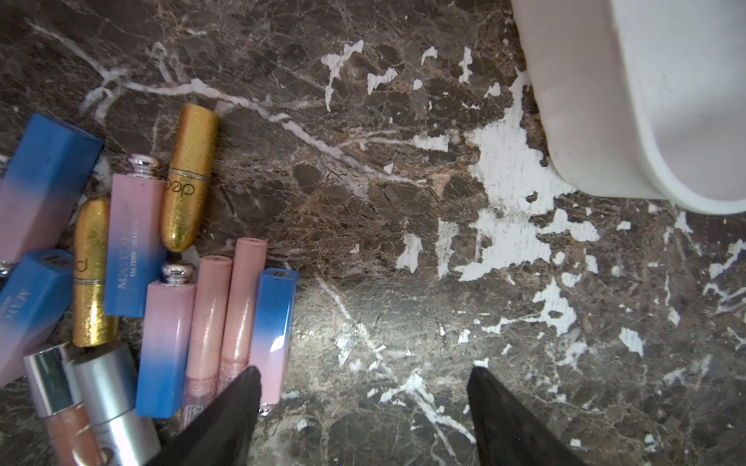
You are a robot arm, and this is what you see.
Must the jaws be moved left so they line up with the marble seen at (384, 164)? nope
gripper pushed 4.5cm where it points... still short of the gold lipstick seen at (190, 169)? yep
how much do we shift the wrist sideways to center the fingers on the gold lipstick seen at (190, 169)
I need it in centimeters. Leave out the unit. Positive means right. -9.2
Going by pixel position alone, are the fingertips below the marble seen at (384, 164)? yep
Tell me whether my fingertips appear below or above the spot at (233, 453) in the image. above
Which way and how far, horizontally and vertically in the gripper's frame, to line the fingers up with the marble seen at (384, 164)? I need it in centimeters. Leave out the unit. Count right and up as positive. (1.2, 5.0)
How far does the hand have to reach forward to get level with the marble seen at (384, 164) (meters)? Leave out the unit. 0.102
